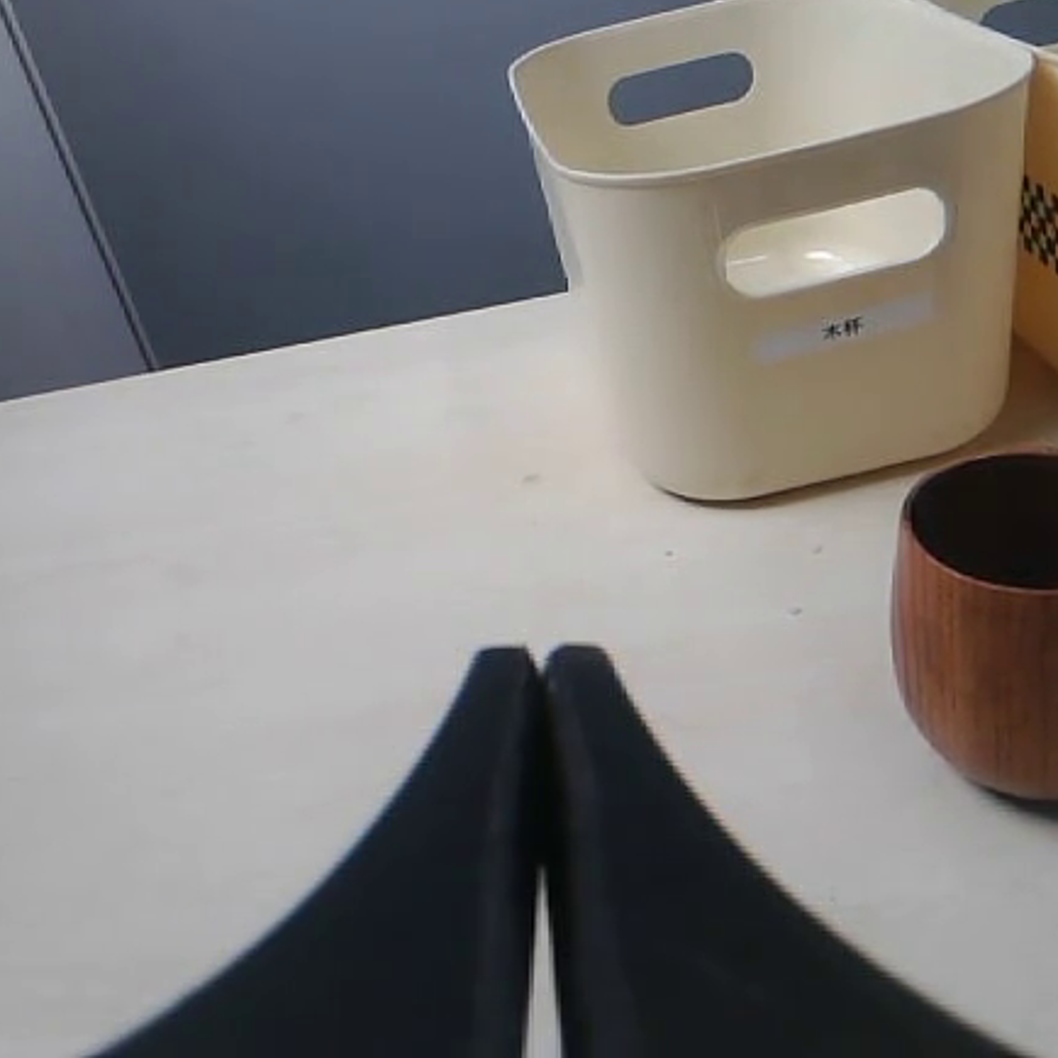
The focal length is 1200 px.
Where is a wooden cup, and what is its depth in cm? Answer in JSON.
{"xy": [1039, 620], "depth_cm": 30.4}
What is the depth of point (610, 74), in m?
0.64
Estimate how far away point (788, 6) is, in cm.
64.9
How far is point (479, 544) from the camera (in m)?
0.52
